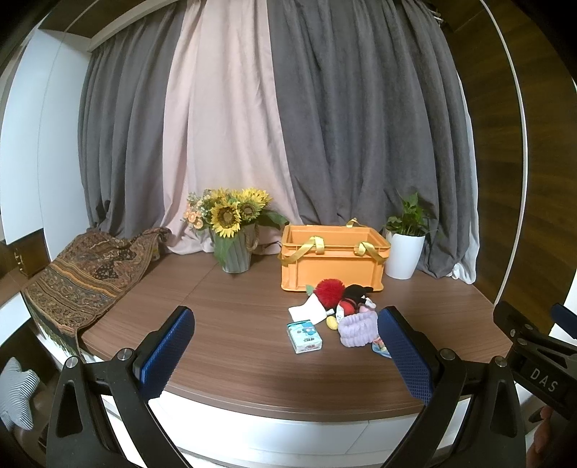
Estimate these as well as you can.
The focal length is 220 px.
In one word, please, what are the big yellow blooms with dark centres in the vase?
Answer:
Sunflowers
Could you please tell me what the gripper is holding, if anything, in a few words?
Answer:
Nothing at all
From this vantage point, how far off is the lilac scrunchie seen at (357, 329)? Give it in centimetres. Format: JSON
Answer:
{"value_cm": 37.1}
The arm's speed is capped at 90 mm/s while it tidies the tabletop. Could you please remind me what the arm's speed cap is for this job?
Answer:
The arm's speed is capped at 90 mm/s.
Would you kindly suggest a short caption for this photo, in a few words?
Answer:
Assorted items on a curved tabletop
